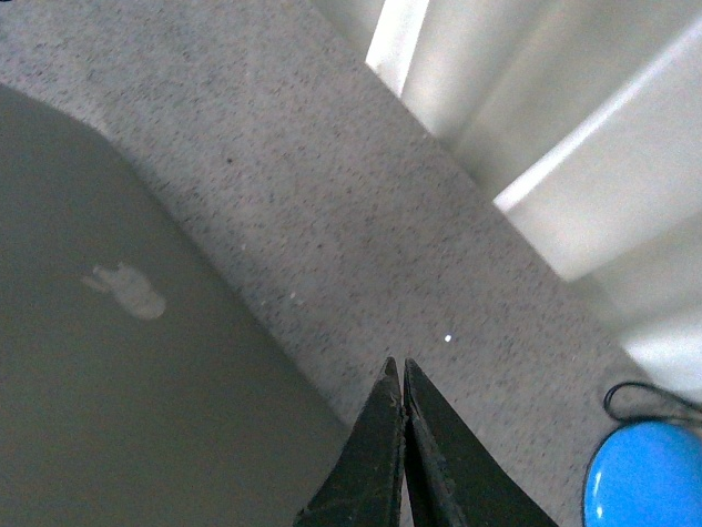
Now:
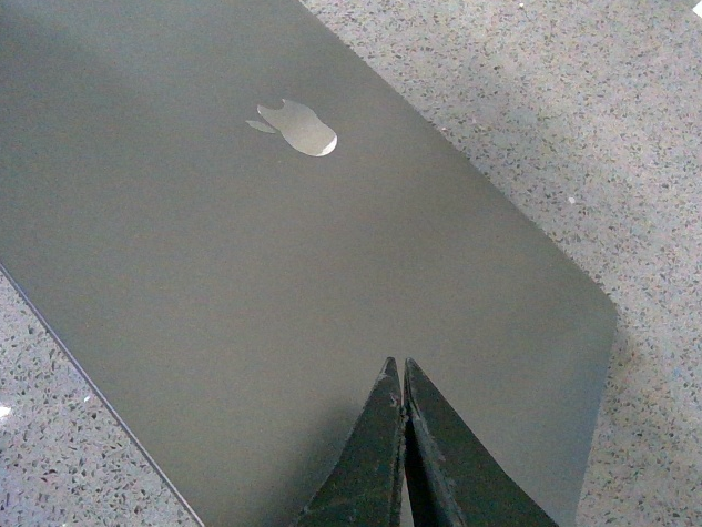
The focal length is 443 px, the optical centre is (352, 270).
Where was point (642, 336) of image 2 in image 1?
hidden
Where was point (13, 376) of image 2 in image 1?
out of view
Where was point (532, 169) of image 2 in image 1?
[340, 343]
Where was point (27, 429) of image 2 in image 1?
out of view
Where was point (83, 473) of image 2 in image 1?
out of view
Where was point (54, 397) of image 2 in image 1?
out of view
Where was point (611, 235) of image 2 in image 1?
hidden
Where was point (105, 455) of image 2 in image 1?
out of view
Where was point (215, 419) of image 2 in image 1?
out of view
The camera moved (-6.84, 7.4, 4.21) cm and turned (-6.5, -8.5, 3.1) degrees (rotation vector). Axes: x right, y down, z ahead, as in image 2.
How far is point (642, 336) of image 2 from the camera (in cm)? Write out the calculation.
Same point in image 1: hidden, so can't triangulate
Estimated depth ~ 23.7 cm
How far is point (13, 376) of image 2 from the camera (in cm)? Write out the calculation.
Same point in image 1: out of view, so can't triangulate
Estimated depth ~ 20.3 cm
